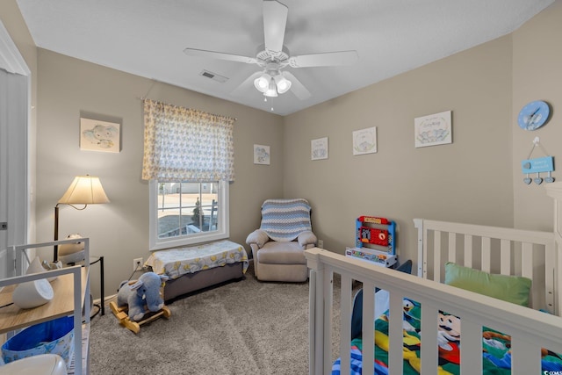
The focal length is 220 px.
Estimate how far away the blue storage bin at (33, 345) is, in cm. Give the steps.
Endpoints: (1, 346), (74, 346)
Real span ~ 35.7 cm
Span in the image = 74 - 1 = 73 px
Distance = focal length * real span / span in the image = 220 * 35.7 / 73 = 107.6 cm
